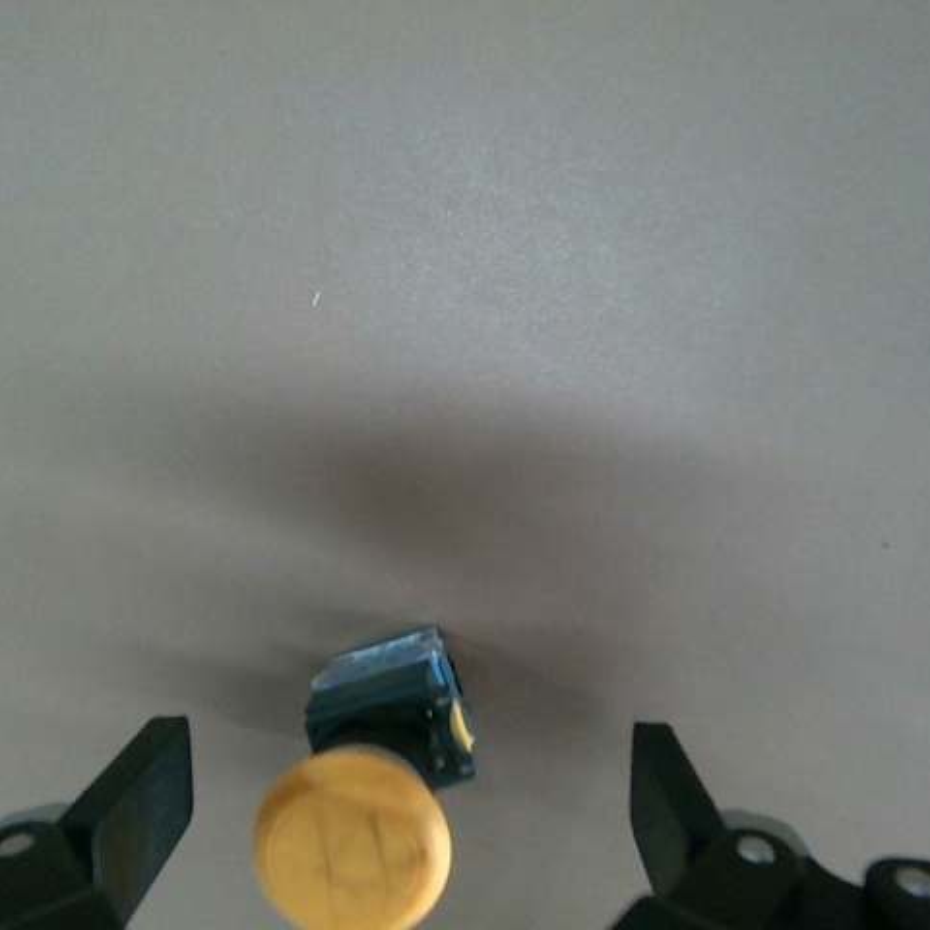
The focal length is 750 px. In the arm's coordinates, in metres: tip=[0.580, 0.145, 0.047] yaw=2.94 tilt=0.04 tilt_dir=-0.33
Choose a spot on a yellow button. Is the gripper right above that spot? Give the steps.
Yellow button: pixel (353, 839)
Going straight down, the gripper lands at: (418, 740)
Offset right in the picture ~ -0.010 m
Offset up in the picture ~ -0.007 m
Picture right, in the arm's axes = (cos(yaw), sin(yaw)) = (cos(2.94), sin(2.94)) = (-0.980, 0.200)
Picture up, in the arm's axes = (-sin(yaw), cos(yaw)) = (-0.200, -0.980)
Move = offset right * picture right + offset up * picture up = -0.010 * (-0.980, 0.200) + (-0.007) * (-0.200, -0.980) = (0.011, 0.005) m
Goal = tip + move = (0.580, 0.145) + (0.011, 0.005) = (0.591, 0.150) m
Length of the move = sqrt(0.011**2 + 0.005**2) = 0.012 m
Lined up (within 0.02 m)? 0.012 < 0.02, so yes
